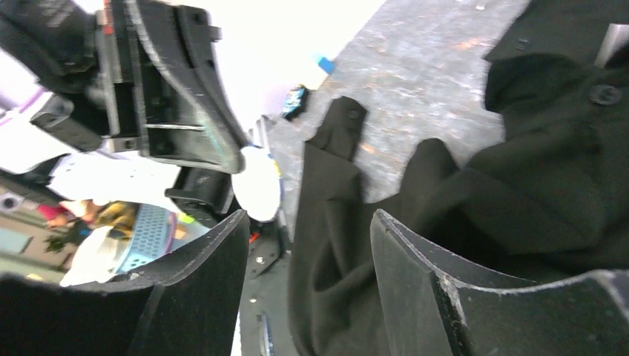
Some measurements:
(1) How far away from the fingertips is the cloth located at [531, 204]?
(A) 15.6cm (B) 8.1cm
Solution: A
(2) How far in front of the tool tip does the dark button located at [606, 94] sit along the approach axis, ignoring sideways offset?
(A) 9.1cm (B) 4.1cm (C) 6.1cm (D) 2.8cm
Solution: A
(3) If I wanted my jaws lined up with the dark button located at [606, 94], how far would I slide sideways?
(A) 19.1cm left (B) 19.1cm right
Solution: B
